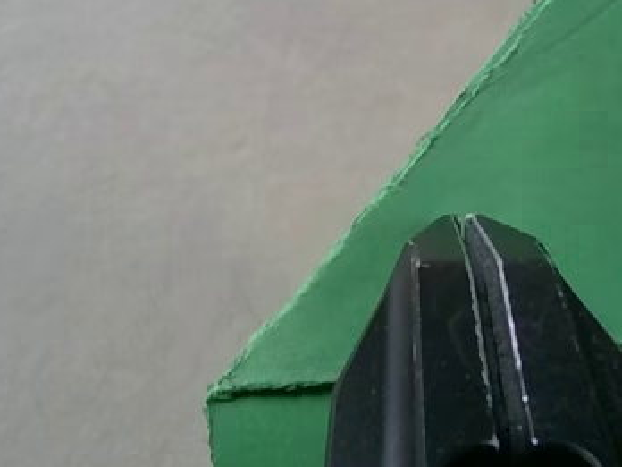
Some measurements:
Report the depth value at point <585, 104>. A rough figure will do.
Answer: roughly 4 in
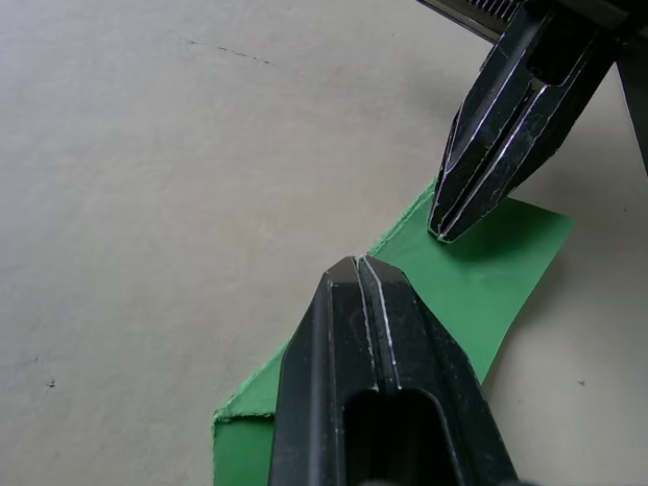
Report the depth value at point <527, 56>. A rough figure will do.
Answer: roughly 5 in
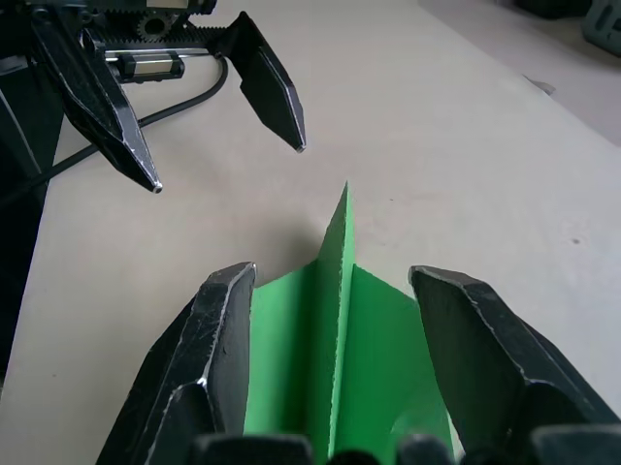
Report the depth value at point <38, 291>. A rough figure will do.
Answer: roughly 7 in
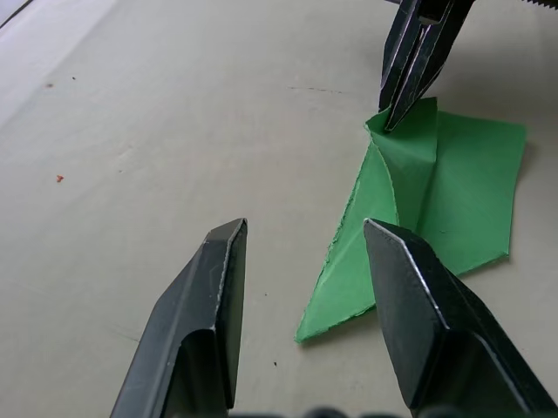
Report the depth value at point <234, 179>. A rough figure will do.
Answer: roughly 6 in
